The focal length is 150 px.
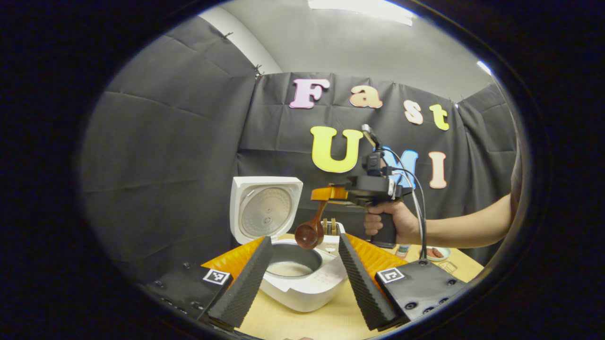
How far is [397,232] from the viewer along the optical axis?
0.21 metres

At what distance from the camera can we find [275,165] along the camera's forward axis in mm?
1010

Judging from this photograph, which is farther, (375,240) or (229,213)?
(229,213)

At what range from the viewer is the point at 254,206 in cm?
40.7

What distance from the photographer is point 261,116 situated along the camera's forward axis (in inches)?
40.57

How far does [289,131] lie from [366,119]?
0.56 meters

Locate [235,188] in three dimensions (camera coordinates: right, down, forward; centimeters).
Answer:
(-16.4, 4.2, 33.6)

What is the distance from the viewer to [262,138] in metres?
1.02

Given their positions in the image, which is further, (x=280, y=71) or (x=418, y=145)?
(x=280, y=71)

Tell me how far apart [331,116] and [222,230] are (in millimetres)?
1184

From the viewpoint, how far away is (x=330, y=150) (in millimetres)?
968

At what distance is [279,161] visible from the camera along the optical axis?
1007 mm

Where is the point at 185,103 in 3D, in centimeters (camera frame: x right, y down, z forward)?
(-60.9, -41.6, 52.2)

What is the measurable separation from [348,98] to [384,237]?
109.2 cm

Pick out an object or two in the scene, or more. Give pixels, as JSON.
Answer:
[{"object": "small dish", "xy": [432, 253]}, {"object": "white rice cooker", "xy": [302, 290]}, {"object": "forearm", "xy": [463, 229]}, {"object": "wooden spoon", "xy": [309, 234]}]

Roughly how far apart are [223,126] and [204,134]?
0.17m

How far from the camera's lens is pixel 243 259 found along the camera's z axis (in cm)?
9.3

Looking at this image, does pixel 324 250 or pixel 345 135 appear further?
pixel 345 135
